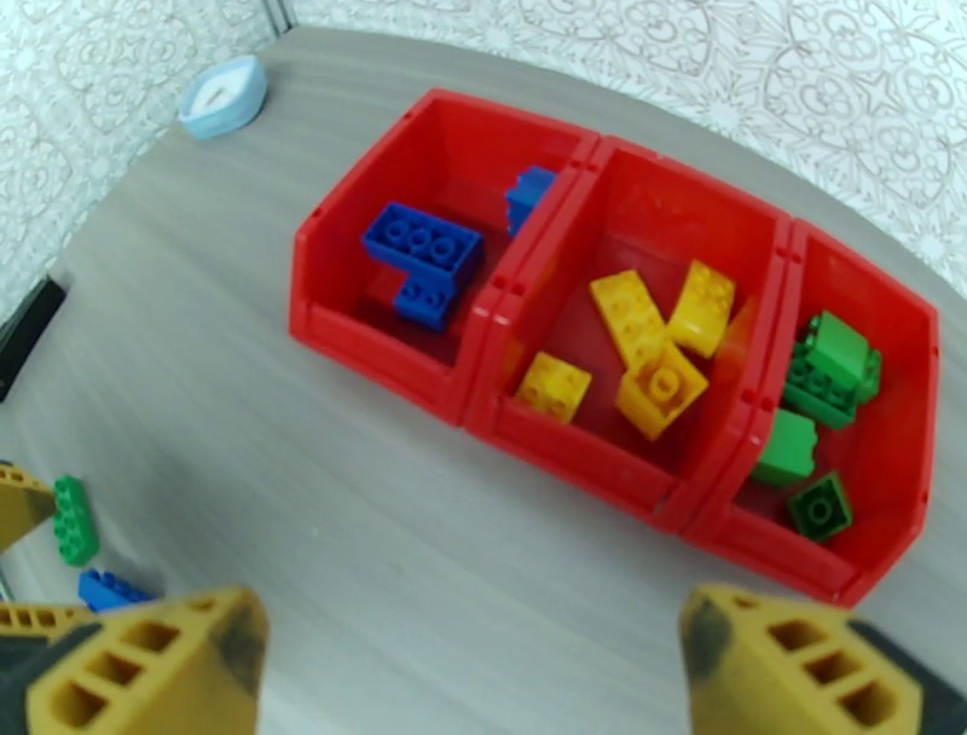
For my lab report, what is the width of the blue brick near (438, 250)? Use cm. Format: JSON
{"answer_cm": 3.8}
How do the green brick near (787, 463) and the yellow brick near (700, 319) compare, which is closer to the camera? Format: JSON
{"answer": "green brick"}
